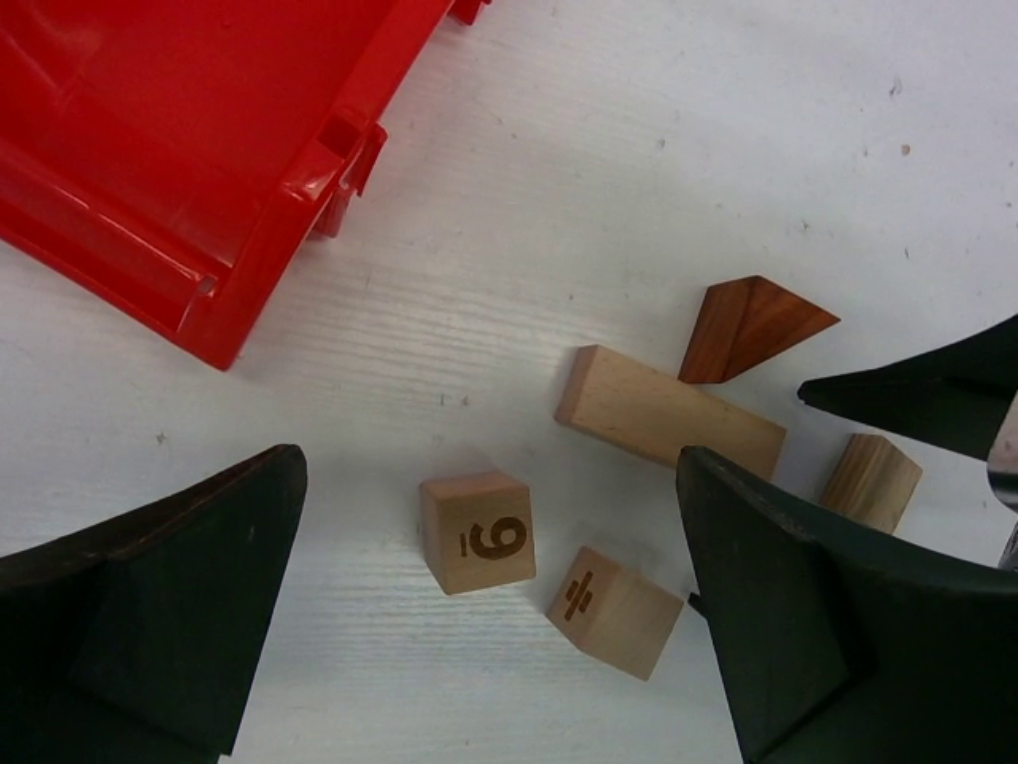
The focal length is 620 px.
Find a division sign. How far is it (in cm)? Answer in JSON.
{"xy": [614, 613], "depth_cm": 20.4}
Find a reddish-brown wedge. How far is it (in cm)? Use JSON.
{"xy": [749, 327], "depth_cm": 22.0}
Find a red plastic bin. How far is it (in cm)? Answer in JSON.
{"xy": [191, 142], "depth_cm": 18.5}
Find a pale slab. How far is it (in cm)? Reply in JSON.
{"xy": [668, 411], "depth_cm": 22.6}
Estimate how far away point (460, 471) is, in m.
0.215
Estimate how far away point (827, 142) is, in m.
0.267
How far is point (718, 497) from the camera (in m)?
0.121
